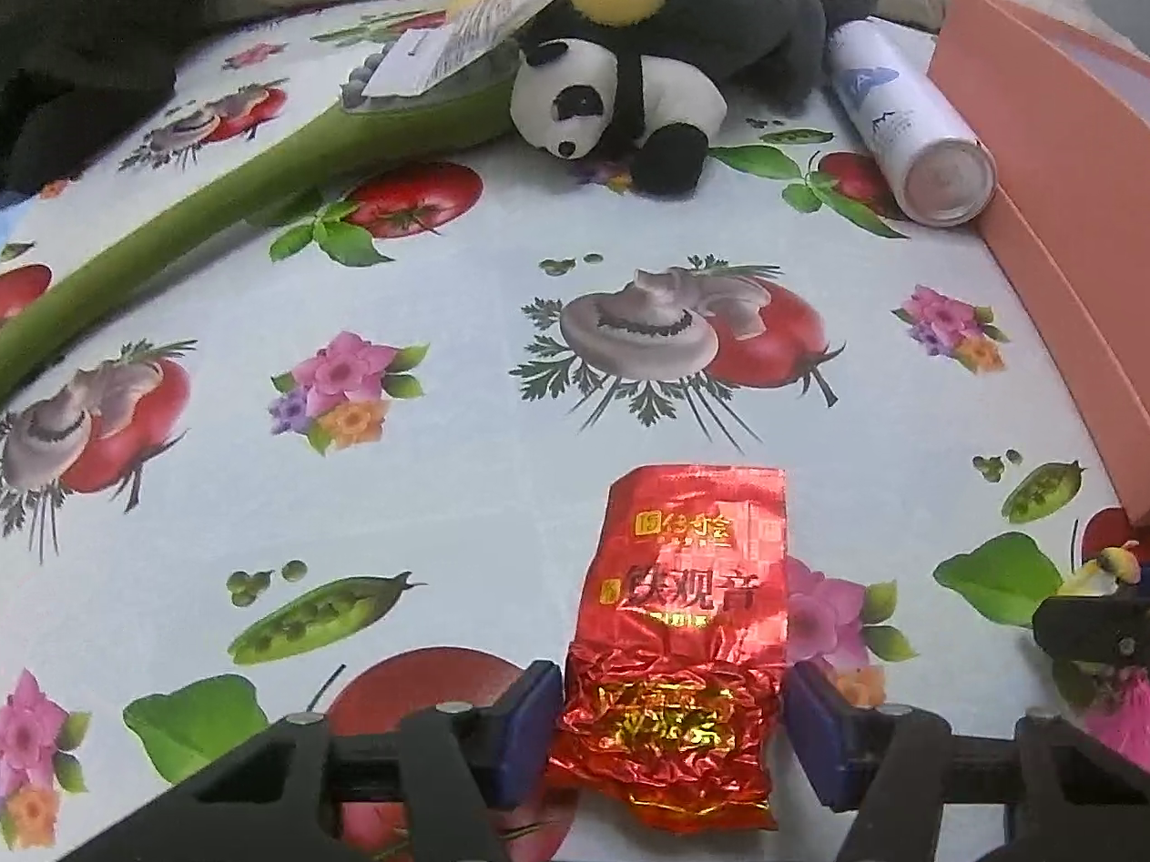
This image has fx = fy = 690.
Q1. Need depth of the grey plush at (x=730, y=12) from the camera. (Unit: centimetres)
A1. Measured from the camera, the grey plush at (x=730, y=12) is 27.6 centimetres away.

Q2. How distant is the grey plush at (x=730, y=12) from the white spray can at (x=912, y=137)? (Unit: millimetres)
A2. The distance of the white spray can at (x=912, y=137) from the grey plush at (x=730, y=12) is about 114 millimetres.

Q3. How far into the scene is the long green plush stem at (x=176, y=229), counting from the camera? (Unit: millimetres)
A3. From the lens, the long green plush stem at (x=176, y=229) is about 228 millimetres away.

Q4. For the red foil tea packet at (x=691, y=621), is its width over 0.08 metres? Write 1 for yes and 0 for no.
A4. 0

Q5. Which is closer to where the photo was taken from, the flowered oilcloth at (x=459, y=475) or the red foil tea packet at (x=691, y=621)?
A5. The nearer to the camera, of the flowered oilcloth at (x=459, y=475) and the red foil tea packet at (x=691, y=621), is the red foil tea packet.

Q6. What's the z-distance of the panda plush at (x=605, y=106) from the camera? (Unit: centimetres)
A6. In camera coordinates, the panda plush at (x=605, y=106) has a depth of 27.6 centimetres.

